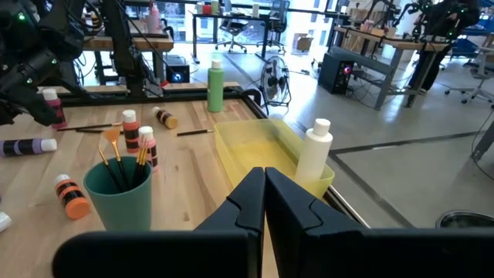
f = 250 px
**Which arrow key, right or left, moves a cursor on this image from the white cap at (49,143) toward the white bottle at (318,140)?**
Right.

**If the camera faces along -z, as in OpenGL, which would have the larger z coordinate, the paintbrush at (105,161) or the white cap at (49,143)?**
The paintbrush.

**Suppose the paintbrush and the white cap at (49,143) traded spots. Would the paintbrush then be nearer the camera than the white cap at (49,143)?**
No.

**Is it untrue that the paintbrush is not left of the white bottle at (318,140)?**
Yes.

